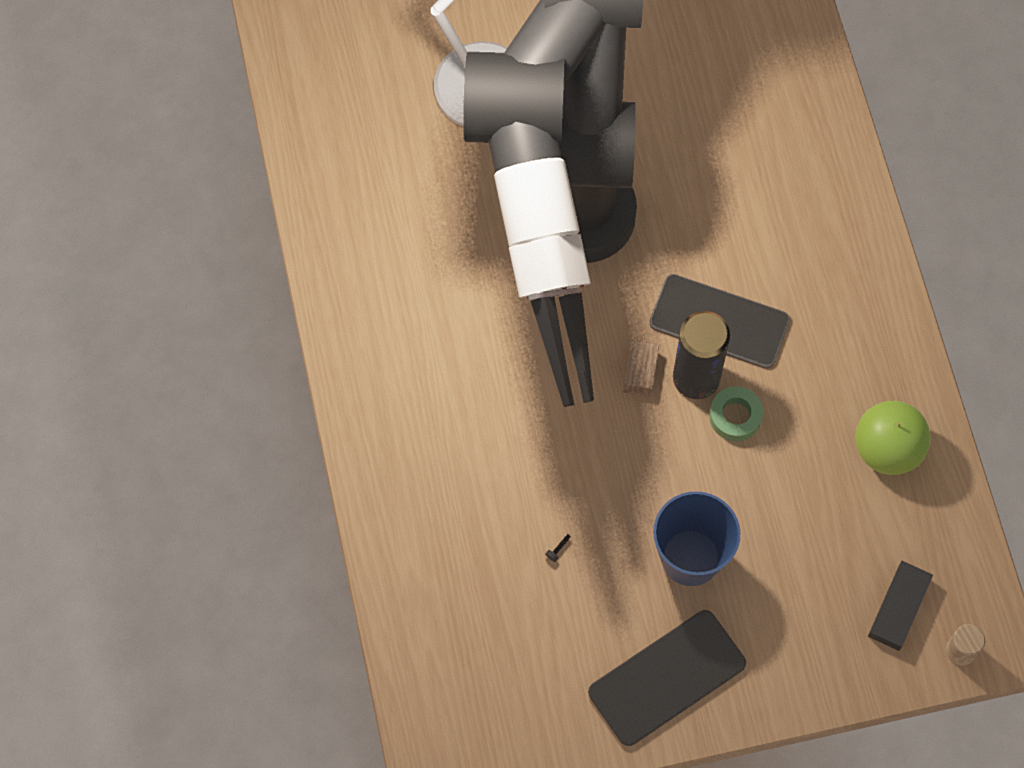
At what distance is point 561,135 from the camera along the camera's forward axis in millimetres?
2135

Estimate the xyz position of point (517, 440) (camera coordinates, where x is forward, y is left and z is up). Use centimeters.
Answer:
(234.7, -0.6, -6.2)

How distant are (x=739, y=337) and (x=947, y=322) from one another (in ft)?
3.706

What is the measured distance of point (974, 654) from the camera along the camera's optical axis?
2.208 metres

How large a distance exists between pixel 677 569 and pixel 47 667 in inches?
54.01

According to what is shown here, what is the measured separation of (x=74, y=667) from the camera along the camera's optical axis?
3.228 m

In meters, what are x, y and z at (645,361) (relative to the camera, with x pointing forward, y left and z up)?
(2.350, -0.147, 0.025)

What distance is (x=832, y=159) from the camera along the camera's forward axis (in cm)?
246.7

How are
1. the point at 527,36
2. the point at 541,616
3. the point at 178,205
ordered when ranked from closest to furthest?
the point at 527,36
the point at 541,616
the point at 178,205

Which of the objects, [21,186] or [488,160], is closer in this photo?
[488,160]

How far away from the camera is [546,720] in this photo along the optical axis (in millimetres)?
2236

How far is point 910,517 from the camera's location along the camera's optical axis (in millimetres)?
2312

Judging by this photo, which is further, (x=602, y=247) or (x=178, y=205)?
(x=178, y=205)

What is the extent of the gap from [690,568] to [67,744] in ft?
4.219

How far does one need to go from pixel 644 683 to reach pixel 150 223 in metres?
1.560

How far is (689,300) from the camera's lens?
239.6 cm

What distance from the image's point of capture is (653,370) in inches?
92.37
